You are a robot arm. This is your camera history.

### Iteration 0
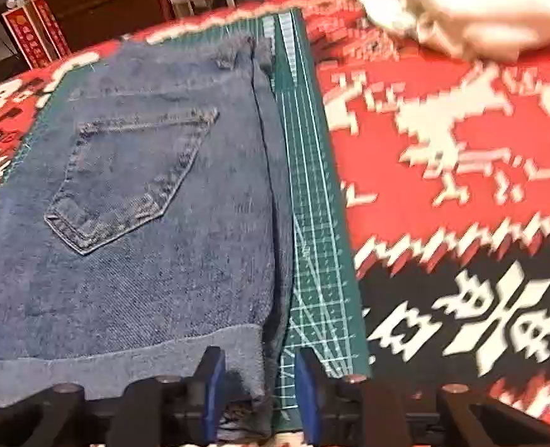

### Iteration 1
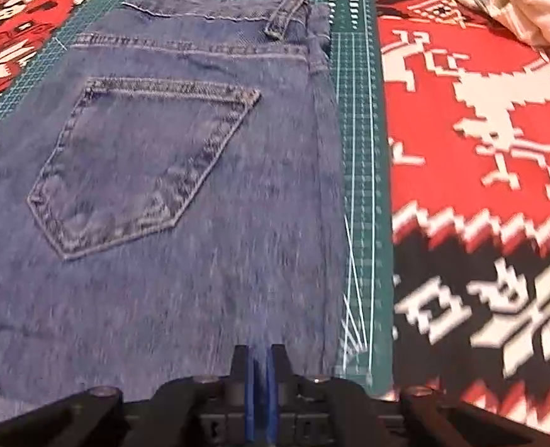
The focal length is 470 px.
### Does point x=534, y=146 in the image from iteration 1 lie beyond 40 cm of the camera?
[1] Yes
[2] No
2

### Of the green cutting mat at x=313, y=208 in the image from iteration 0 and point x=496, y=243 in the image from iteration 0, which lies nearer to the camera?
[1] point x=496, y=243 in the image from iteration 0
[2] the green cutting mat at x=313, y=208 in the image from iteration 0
1

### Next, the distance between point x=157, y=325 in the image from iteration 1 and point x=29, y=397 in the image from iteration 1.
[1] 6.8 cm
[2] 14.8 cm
1

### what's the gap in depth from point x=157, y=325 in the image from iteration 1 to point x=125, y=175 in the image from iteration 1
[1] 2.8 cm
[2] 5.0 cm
2

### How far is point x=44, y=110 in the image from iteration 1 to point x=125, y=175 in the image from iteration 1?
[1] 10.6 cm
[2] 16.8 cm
1

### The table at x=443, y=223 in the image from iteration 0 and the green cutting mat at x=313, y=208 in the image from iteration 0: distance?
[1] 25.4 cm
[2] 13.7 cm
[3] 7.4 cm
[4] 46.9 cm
3

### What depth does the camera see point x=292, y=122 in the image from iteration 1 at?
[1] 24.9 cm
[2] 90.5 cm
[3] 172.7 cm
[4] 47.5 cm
1

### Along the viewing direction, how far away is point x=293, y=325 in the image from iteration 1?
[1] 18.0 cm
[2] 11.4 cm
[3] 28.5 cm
1

